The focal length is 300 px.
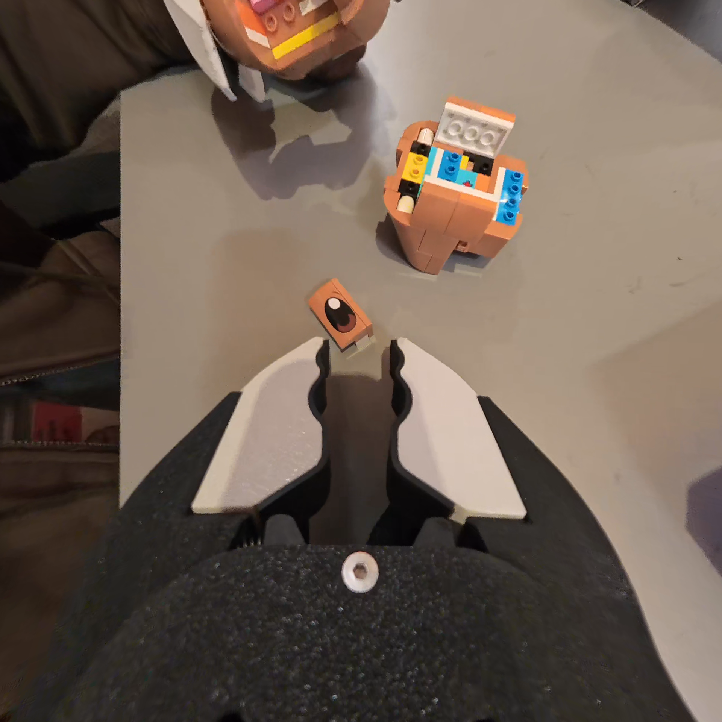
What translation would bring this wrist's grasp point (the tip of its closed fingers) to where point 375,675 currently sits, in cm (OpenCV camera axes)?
(0.2, 5.0, -10.5)

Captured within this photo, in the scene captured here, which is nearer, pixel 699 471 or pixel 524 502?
pixel 524 502

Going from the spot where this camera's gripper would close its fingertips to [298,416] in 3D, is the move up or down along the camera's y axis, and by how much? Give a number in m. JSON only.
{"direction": "down", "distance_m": 0.024}

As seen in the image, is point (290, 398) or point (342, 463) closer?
point (290, 398)

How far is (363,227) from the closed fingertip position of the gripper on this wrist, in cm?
8.2

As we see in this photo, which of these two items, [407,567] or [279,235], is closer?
[407,567]

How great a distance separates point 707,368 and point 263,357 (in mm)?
218

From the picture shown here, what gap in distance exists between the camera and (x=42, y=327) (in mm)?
176

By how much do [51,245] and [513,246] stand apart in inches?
12.87

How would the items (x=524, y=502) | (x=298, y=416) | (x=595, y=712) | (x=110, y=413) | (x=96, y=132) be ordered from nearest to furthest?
(x=595, y=712) < (x=524, y=502) < (x=298, y=416) < (x=110, y=413) < (x=96, y=132)

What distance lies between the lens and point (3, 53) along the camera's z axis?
8.50 inches

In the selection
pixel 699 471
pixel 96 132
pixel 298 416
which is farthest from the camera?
pixel 96 132

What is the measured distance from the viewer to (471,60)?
21.5cm

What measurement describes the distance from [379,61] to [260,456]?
28.8 centimetres

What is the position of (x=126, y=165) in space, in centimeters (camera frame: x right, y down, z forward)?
(-16.8, -14.0, 21.7)

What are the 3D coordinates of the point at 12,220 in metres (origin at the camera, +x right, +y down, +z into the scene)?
(-0.239, -0.097, 0.208)

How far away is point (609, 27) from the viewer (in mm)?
211

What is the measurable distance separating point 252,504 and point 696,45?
0.37 meters

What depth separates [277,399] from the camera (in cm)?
9.1

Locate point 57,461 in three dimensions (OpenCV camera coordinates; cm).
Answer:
(-16.5, 5.5, 16.4)

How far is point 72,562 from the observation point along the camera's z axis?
16.5cm

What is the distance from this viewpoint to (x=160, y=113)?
0.751 ft

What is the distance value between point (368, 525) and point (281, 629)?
0.10m

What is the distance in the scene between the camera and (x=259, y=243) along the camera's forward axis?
0.19m

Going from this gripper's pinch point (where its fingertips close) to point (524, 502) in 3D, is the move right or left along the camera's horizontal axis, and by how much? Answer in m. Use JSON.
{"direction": "right", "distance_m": 0.036}

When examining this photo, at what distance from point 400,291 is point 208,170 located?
0.530 ft

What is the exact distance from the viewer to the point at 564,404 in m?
0.14
